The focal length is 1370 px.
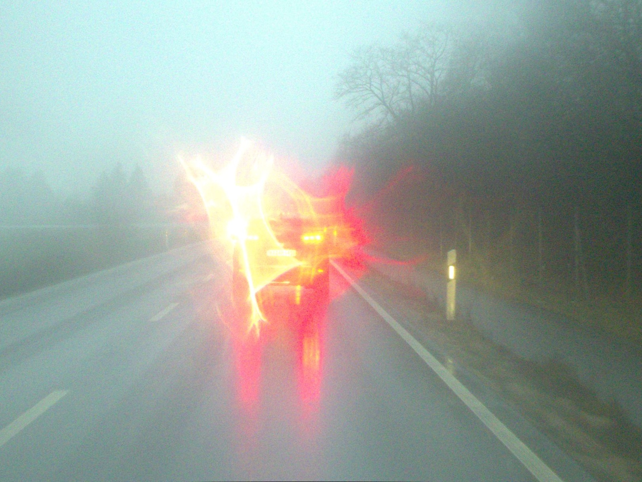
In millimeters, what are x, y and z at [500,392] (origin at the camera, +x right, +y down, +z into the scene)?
(1656, 1385, 12723)

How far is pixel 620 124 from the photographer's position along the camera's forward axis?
2965cm

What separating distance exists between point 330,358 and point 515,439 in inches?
568

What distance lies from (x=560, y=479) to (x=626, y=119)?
22.8 metres

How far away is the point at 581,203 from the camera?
3548cm

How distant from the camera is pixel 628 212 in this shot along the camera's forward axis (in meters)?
30.6

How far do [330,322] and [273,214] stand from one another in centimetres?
209

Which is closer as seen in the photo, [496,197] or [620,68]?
[620,68]

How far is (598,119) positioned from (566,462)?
75.0 ft

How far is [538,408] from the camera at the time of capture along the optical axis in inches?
466

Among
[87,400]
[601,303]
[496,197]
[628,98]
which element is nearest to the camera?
[87,400]

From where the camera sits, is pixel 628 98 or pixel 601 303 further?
pixel 628 98

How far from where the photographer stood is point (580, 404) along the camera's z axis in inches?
467

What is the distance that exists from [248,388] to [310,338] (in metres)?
1.39

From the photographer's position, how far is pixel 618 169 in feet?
96.5

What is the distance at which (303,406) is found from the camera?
936 inches

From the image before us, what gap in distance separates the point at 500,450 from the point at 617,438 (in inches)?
43.8

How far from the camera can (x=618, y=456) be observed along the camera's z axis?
9.45 metres

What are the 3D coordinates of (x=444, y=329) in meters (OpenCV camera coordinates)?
(1.78, 1.26, 19.88)

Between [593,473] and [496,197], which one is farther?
[496,197]

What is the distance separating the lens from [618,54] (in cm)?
2879

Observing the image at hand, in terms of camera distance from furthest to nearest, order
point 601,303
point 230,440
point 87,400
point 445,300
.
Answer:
point 601,303, point 445,300, point 87,400, point 230,440

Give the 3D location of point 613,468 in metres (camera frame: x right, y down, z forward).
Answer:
(1.88, 1.45, 8.85)
